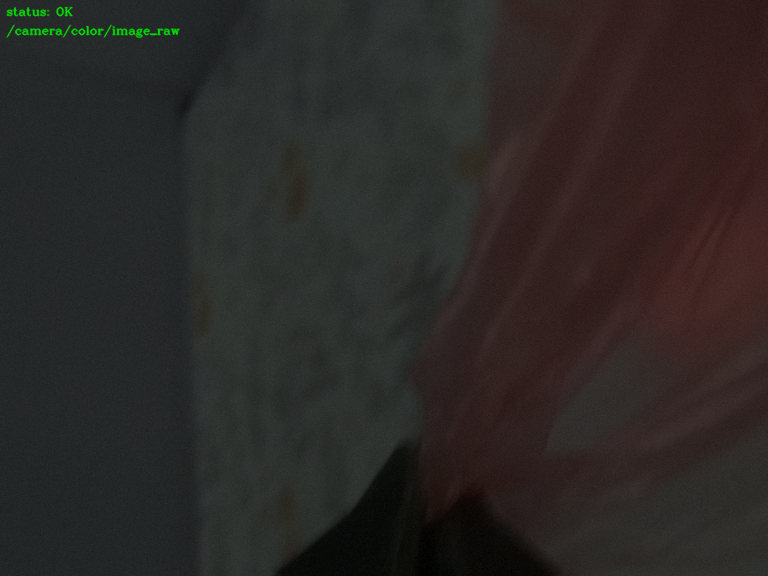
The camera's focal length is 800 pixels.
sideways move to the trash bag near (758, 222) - 102 mm right
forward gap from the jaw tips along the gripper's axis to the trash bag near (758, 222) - 115 mm
